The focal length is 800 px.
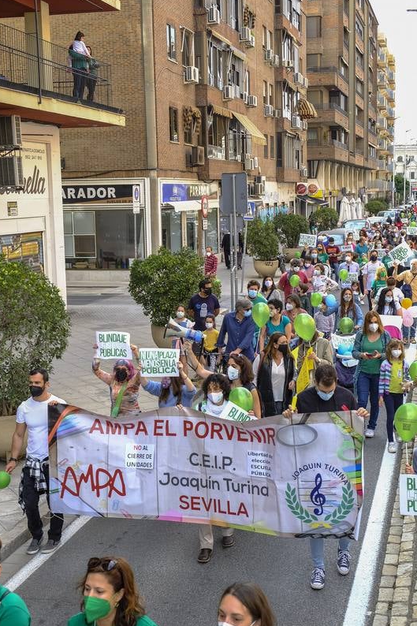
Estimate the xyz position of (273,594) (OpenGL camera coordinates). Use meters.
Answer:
(0.49, -2.14, -6.05)

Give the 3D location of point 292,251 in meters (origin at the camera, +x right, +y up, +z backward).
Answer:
(3.72, 2.75, -35.50)

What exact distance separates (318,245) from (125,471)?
18.2 m

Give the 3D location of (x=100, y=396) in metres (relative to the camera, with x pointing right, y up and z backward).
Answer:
(-1.68, -1.31, -12.43)

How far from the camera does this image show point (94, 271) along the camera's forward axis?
29.5 metres

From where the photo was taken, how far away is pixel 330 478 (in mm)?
6209

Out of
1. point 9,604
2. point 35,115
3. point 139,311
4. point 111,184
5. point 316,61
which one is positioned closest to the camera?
point 9,604

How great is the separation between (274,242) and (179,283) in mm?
15544

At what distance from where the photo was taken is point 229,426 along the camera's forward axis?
6.53 m

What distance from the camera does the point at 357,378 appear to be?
387 inches

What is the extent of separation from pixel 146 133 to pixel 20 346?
20155 mm

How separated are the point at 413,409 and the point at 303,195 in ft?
171

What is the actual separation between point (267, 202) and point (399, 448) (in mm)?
40832

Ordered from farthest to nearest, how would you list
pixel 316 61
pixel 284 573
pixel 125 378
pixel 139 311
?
pixel 316 61
pixel 139 311
pixel 125 378
pixel 284 573

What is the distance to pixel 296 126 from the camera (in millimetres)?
55266

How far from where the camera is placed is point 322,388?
268 inches

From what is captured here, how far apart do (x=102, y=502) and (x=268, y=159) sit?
45.0m

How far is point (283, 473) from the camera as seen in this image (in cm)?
631

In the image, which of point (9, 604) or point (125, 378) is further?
point (125, 378)

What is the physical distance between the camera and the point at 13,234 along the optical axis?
61.8 feet

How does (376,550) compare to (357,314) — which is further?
(357,314)

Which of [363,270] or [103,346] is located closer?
[103,346]

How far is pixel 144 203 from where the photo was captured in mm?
28723
